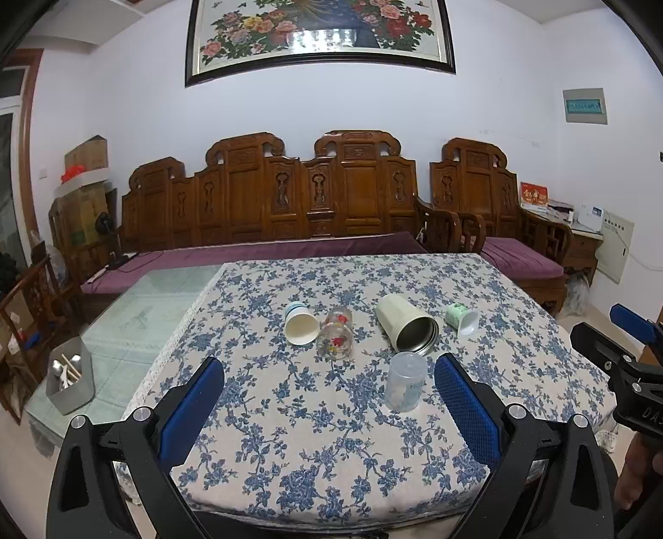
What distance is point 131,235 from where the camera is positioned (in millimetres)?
1539

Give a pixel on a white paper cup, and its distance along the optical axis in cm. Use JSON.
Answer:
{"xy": [301, 323], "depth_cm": 50.3}

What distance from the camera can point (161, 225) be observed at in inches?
60.49

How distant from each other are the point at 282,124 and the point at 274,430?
160.0 cm

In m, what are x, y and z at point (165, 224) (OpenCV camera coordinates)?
(-1.144, -0.329, 1.536)

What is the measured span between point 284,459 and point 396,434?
0.163 m

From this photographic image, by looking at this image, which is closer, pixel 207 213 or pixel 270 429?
pixel 270 429

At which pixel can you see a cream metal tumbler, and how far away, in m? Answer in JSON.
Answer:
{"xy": [407, 320], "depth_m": 0.431}

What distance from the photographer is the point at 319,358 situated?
475 mm

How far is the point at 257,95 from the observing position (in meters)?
1.352

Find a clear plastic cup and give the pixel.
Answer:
(405, 382)

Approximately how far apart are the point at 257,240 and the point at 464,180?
139.0 cm

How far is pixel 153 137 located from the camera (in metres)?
1.396

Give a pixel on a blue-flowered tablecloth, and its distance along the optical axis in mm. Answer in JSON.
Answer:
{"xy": [330, 441], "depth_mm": 310}

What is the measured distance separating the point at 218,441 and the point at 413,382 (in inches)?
11.69

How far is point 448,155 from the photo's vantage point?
146.9cm

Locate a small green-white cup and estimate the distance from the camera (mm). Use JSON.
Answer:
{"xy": [462, 318], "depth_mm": 487}

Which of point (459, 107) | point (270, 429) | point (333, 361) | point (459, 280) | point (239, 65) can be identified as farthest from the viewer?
point (459, 107)

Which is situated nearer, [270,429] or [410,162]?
[270,429]

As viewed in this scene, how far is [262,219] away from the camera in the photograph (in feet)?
5.071

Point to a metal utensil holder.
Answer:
[70,379]

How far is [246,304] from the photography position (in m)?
0.661

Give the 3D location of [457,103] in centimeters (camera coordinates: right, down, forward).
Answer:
(83.6, -112.7, 135.4)
